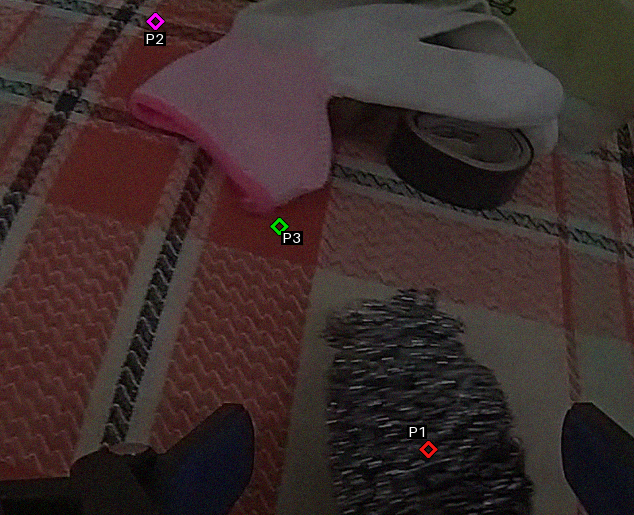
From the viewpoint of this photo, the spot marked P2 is 10.1 inches away.
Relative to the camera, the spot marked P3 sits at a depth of 8.4 inches.
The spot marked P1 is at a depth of 5.5 inches.
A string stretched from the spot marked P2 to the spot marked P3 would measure 4.0 inches.
